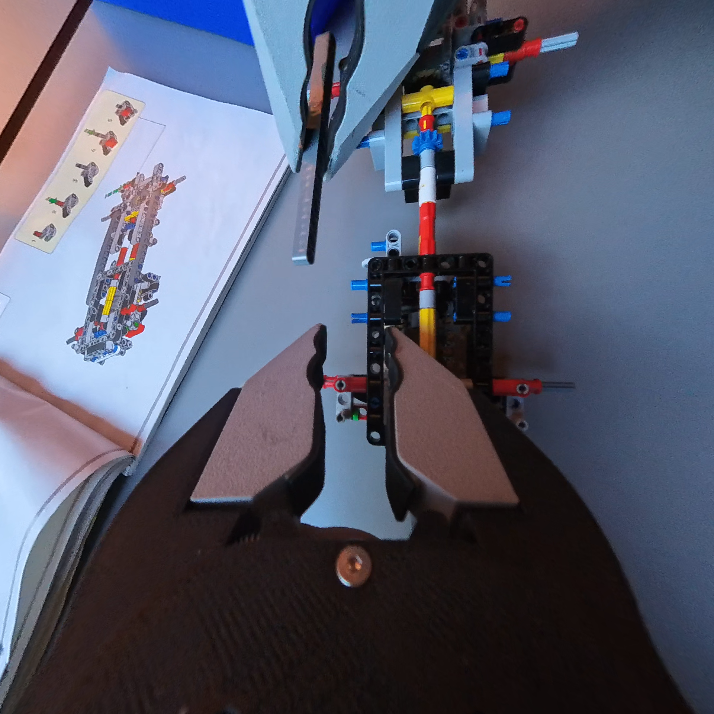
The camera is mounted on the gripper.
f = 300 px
Of the blue bin at (212, 15) and the point at (349, 98), the one sitting further away is the blue bin at (212, 15).
Along the camera's viewing axis, the open instruction booklet at (174, 270) is 21 centimeters out.
The distance from the camera to the beam at (307, 224) is 14 centimeters.
